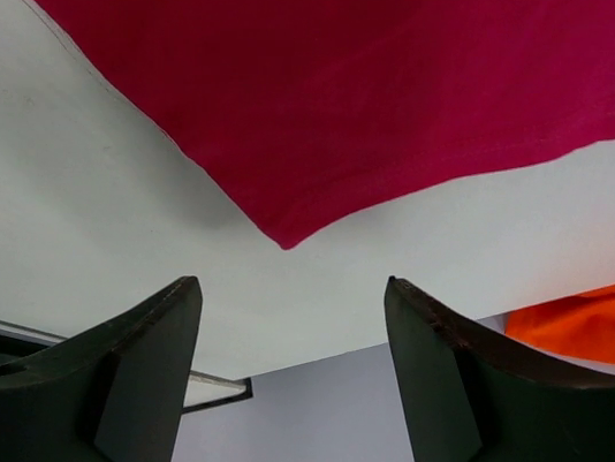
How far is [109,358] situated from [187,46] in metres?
0.06

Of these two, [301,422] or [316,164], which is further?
[301,422]

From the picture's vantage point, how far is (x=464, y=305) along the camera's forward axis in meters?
0.32

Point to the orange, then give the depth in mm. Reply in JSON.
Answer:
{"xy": [593, 320], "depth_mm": 380}

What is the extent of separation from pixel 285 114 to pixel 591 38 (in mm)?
77

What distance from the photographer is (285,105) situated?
112mm

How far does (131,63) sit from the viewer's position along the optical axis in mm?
92

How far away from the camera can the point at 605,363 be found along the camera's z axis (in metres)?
0.38

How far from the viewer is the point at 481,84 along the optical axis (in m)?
0.12

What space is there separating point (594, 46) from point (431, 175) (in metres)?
0.06

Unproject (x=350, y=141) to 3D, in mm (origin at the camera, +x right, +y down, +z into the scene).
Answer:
(12, -26, 129)

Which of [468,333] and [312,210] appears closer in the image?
[468,333]

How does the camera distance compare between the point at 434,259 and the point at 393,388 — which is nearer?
the point at 434,259

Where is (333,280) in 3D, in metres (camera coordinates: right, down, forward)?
(0.013, 0.025, 0.232)

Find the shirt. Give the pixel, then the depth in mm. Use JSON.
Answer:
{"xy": [363, 73], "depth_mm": 107}

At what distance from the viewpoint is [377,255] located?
8.35 inches

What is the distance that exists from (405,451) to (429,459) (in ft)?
1.13

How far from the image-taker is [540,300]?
1.144 feet

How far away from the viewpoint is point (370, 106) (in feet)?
0.39
